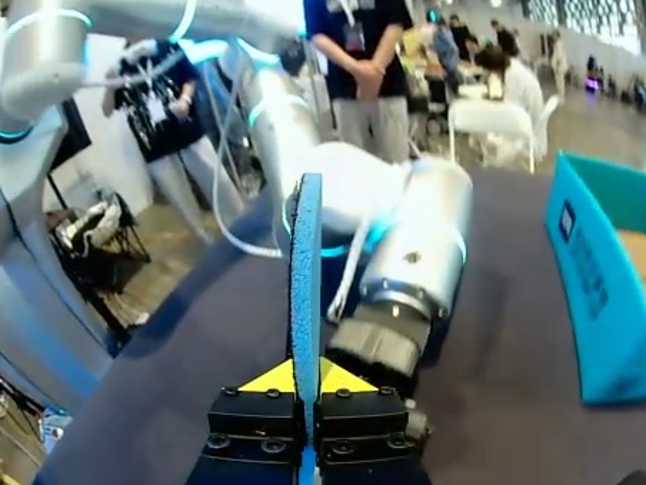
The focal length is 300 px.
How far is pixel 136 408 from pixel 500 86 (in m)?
2.36

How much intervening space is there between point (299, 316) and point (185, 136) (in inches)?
63.43

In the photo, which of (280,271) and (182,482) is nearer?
(182,482)

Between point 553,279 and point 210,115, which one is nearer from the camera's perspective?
point 553,279

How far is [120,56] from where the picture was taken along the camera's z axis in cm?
109.3

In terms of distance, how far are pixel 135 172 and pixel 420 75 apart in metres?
3.51

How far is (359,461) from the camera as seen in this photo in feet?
0.21

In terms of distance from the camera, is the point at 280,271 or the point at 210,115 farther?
the point at 210,115

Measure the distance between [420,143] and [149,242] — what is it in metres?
2.65

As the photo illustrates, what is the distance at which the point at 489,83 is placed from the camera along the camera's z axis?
1.78 m

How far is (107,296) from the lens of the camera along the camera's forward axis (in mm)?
1746

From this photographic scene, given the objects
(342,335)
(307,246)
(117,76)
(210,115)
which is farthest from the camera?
(210,115)

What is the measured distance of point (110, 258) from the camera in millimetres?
1973

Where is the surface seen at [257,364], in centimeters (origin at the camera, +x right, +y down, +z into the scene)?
(-8.1, 15.3, 35.0)

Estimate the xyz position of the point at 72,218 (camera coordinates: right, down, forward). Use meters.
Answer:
(-2.020, -0.211, 1.804)

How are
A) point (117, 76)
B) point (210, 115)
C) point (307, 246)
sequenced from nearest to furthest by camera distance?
point (307, 246) < point (117, 76) < point (210, 115)

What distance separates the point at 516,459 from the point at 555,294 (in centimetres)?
24.9

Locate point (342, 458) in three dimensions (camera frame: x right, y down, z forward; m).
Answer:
(0.006, 0.057, 0.065)

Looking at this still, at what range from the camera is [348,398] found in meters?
0.08

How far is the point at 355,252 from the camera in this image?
303mm

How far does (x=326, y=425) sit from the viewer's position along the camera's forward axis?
73 mm

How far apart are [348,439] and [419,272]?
20.6cm

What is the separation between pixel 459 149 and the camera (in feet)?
8.48
